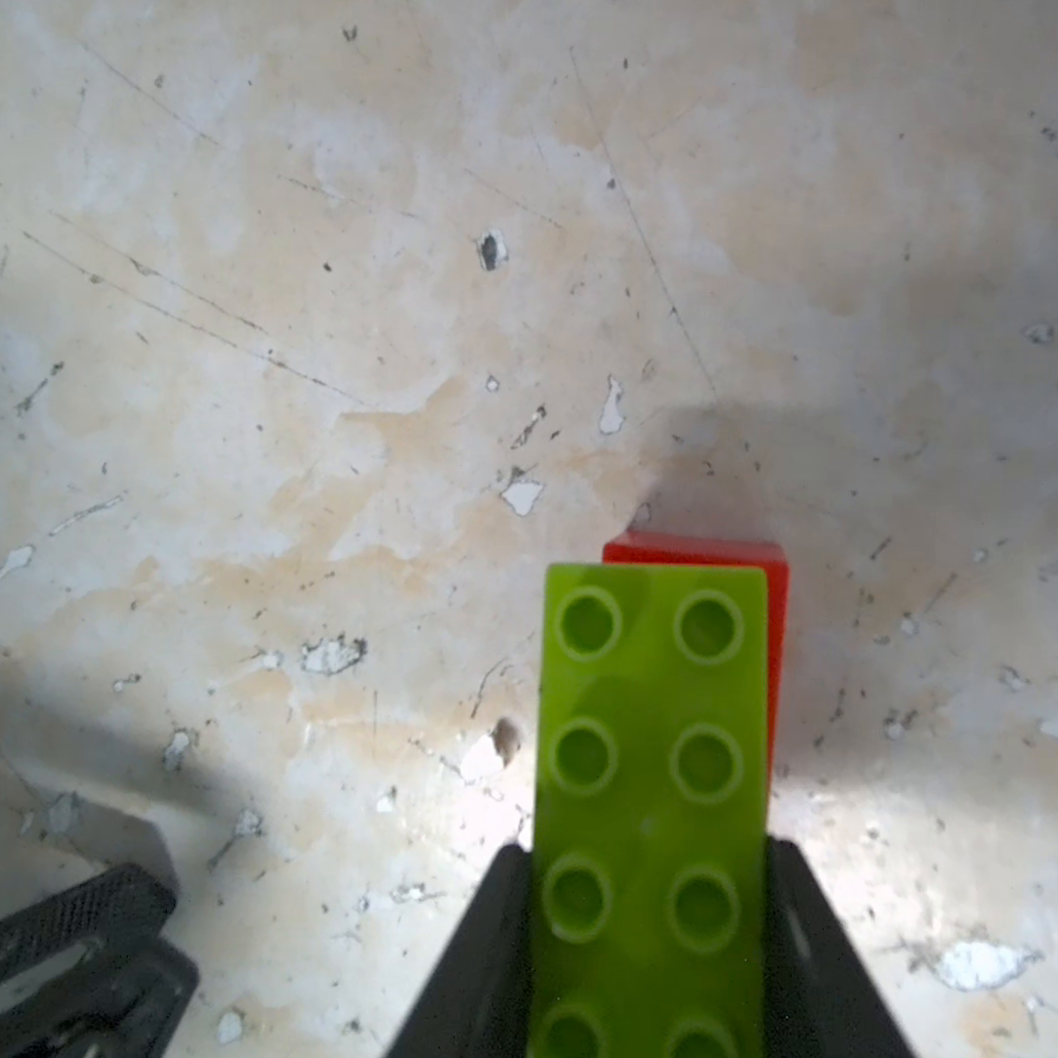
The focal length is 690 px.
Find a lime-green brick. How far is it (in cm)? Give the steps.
Pixel: (654, 638)
Endpoints: (535, 835), (763, 839)
Size in pixels = √((763 − 535)² + (839 − 835)²) = 228 px
Real size ≈ 2.8 cm
Depth = focal length × real size ÷ size in pixels = 690 × 2.8 ÷ 228 = 8.5 cm
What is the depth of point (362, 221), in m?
0.139
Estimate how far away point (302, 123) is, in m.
0.140
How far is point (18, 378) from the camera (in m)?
0.152
